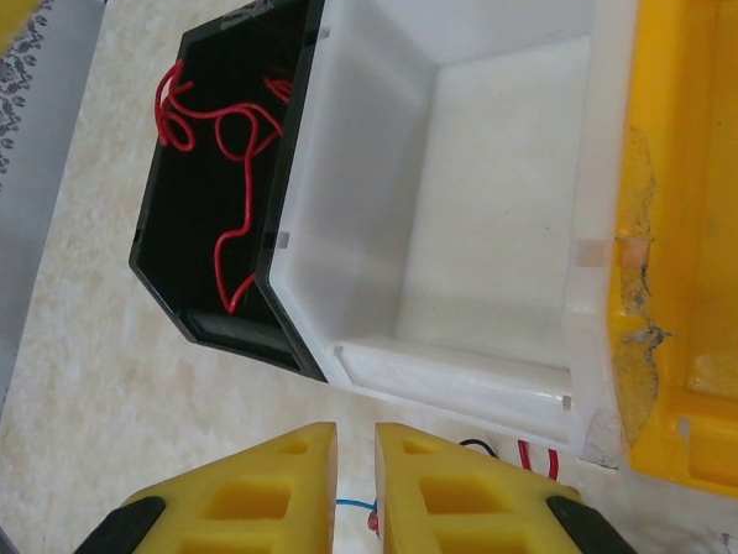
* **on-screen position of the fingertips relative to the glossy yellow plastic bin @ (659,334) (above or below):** below
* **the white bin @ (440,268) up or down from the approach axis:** down
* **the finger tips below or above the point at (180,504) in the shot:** above
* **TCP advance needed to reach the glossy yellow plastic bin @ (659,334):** 0.02 meters
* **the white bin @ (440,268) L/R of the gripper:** right
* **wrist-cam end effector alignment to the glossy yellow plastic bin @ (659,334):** right by 0.07 meters, up by 0.01 meters
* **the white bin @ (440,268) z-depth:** 0.23 meters
